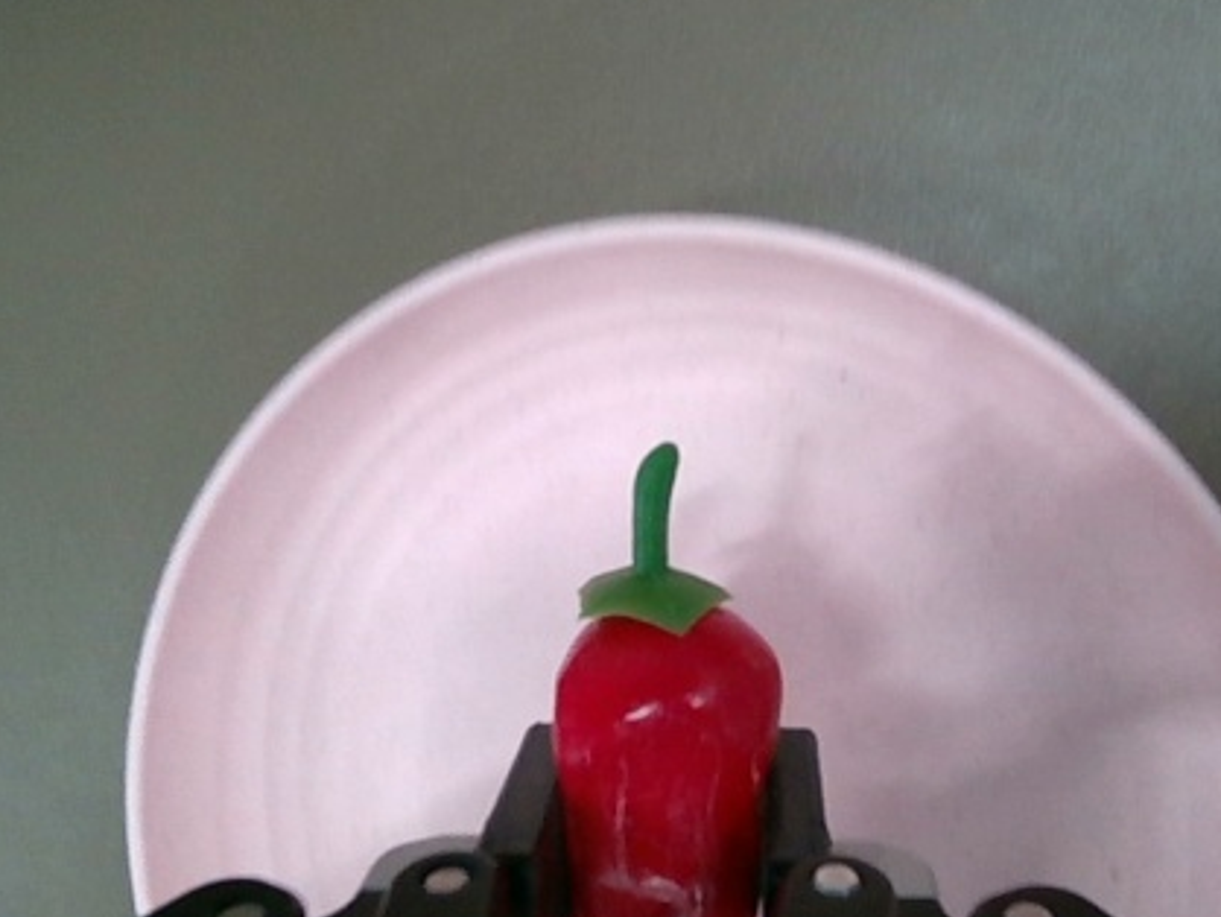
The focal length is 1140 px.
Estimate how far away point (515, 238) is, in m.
0.209
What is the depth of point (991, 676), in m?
0.184
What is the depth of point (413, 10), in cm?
21.3
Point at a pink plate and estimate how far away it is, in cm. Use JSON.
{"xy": [1044, 673], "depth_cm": 18.1}
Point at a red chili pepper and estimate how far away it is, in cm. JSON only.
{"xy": [667, 690], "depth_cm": 14.0}
